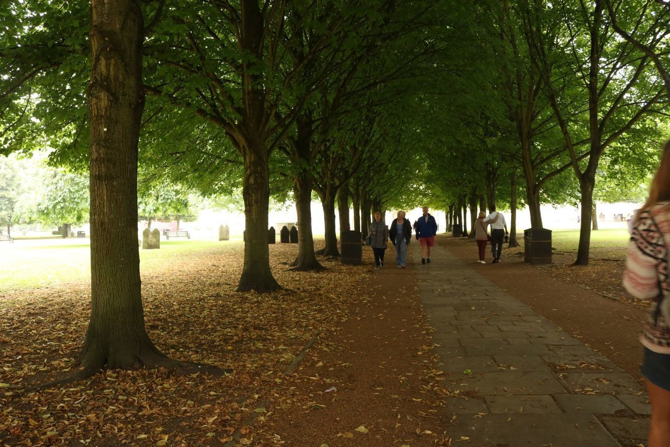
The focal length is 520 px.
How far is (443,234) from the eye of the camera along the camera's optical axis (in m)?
56.8

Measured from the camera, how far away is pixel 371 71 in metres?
15.5

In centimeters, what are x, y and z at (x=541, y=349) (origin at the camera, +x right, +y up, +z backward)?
(252, -153, -631)

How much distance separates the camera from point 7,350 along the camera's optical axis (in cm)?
643

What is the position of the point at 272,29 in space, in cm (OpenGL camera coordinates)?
(-134, 420, -1118)

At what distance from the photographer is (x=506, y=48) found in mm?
13164

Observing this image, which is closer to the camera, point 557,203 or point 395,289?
point 395,289

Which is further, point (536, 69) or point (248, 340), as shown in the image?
point (536, 69)

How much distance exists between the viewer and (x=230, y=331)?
7.66 metres

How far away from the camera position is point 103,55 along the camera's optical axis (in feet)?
17.4

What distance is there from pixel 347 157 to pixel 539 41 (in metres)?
8.79

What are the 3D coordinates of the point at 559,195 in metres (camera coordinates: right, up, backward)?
(14.65, 1.81, -33.75)

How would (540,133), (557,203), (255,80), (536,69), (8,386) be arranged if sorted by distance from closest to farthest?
(8,386), (255,80), (536,69), (540,133), (557,203)

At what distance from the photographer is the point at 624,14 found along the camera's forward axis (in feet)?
48.9

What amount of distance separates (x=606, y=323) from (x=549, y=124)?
53.7 ft

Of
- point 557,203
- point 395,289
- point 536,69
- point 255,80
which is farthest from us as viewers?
point 557,203

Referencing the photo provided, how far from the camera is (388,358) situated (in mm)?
6199

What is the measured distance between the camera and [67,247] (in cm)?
3338

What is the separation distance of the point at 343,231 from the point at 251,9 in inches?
385

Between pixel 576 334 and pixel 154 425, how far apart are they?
18.3 feet

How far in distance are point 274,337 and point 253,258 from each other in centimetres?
406

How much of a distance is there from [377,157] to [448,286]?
12.7 meters

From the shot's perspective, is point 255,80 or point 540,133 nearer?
point 255,80
